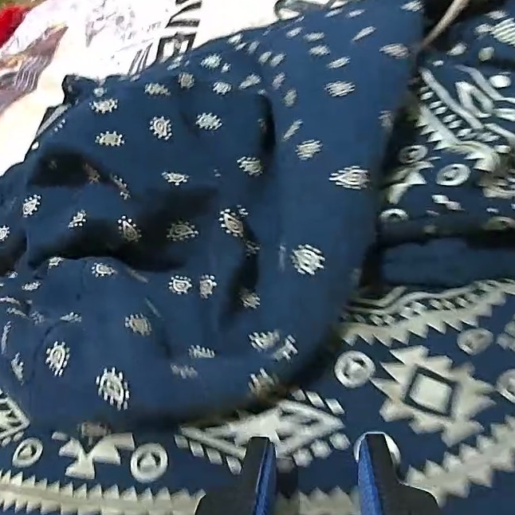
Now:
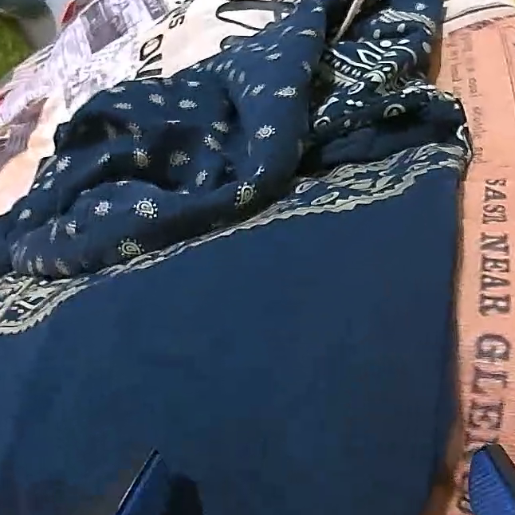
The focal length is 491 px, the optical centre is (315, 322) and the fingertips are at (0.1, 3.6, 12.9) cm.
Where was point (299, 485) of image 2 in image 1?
out of view
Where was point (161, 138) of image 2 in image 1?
[159, 200]
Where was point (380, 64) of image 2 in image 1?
[488, 124]
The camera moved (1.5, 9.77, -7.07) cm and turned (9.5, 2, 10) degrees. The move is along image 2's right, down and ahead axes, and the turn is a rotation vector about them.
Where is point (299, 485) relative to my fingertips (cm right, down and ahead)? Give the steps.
Same point in image 1: out of view, so can't triangulate
Depth ~ 11.3 cm
Right of the camera ~ -0.4 cm
Down from the camera ~ 3.9 cm
From the fingertips = (right, down, depth) - fingertips = (-0.4, 3.9, 11.3) - (0.1, 3.6, 12.9) = (-0.5, 0.3, -1.6) cm
Is that point where the fingertips would close? yes
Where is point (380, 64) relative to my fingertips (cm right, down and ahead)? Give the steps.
Same point in image 1: (488, 124)
Lens distortion: too large to triangulate
Depth ~ 26.0 cm
Right of the camera ~ 3.8 cm
Down from the camera ~ -15.2 cm
From the fingertips = (right, down, depth) - fingertips = (3.8, -15.2, 26.0) - (0.1, 3.6, 12.9) = (3.7, -18.8, 13.1) cm
Is that point where the fingertips would close? no
